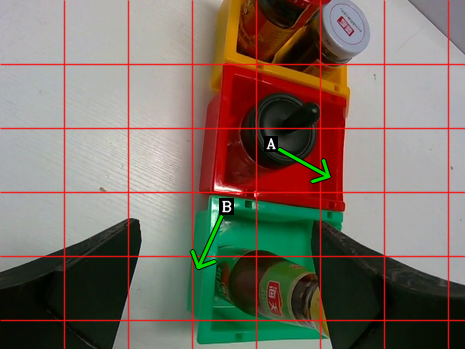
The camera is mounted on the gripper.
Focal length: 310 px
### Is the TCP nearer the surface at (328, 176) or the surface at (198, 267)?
surface at (198, 267)

